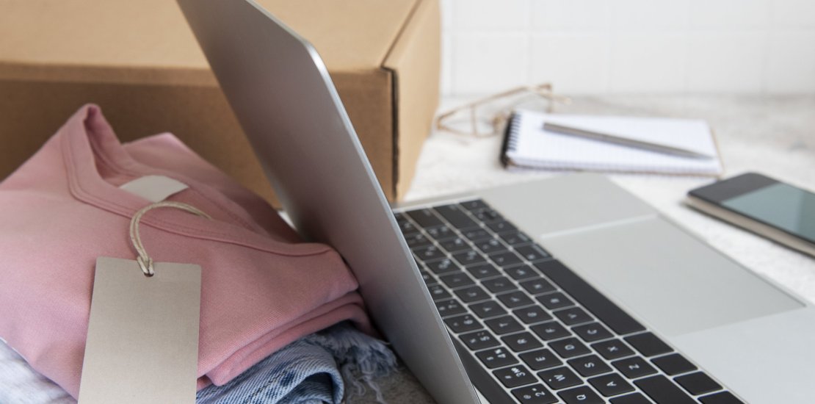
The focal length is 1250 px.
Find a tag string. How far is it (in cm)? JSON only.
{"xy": [138, 238], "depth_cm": 63.7}
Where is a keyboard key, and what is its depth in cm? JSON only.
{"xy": [589, 297], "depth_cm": 68.4}
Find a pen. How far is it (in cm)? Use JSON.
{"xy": [622, 140], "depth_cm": 93.8}
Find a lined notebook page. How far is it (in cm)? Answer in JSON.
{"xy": [606, 153], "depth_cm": 92.8}
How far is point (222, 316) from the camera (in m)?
0.616
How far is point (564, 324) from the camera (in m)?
0.662
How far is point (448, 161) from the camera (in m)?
0.941
